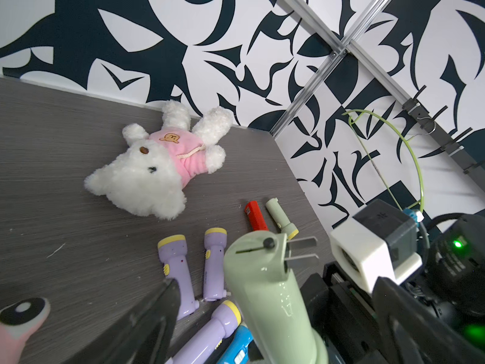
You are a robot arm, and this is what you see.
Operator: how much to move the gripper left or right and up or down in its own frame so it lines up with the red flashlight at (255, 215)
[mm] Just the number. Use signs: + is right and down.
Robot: [-45, 240]
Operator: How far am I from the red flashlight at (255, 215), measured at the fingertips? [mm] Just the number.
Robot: 440
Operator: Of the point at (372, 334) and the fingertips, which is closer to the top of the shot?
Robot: the fingertips
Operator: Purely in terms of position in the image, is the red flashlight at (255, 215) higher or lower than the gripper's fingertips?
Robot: higher
